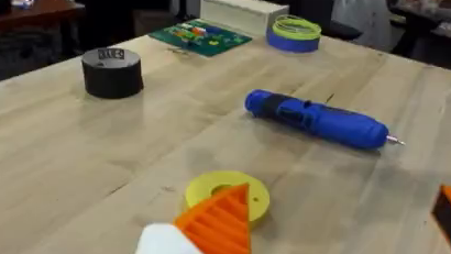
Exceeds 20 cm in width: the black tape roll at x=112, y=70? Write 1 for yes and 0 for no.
0
